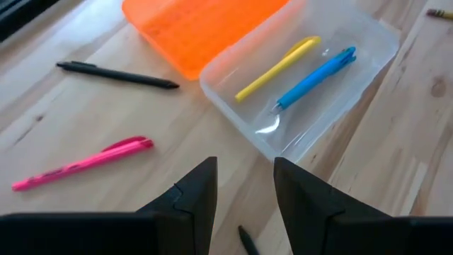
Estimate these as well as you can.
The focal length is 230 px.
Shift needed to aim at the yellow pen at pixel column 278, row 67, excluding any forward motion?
The offset is 51 mm right and 31 mm up.
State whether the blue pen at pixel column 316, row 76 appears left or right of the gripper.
Easy: right.
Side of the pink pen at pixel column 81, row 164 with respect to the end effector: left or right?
Left.
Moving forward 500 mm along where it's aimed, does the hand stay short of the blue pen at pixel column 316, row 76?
No.
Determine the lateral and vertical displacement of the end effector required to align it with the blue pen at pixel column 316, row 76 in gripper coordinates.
Aligning the claw with the blue pen at pixel column 316, row 76 in the gripper frame takes 95 mm right and 21 mm up.
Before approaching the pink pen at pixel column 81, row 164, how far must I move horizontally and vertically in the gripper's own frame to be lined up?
The sideways and vertical offset from the gripper's axis to the pink pen at pixel column 81, row 164 is 157 mm left and 55 mm down.
